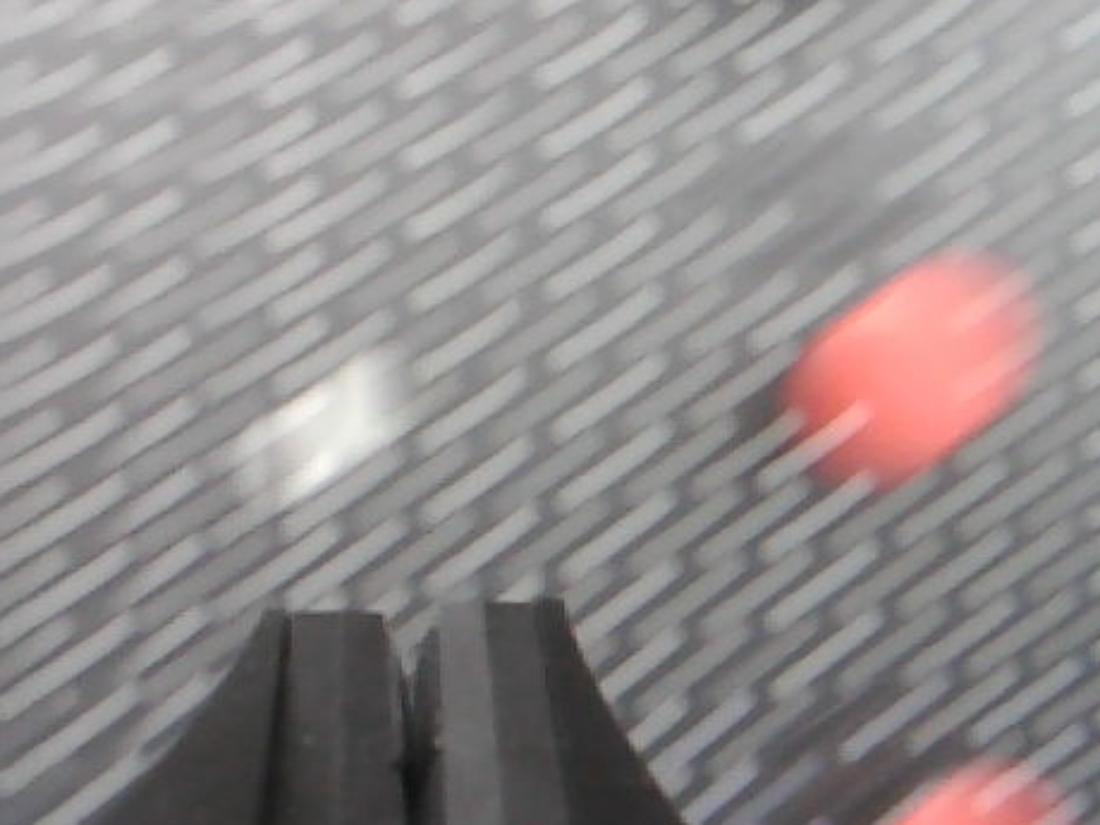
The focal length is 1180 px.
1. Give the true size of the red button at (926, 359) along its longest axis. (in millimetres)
My estimate is 62 millimetres.
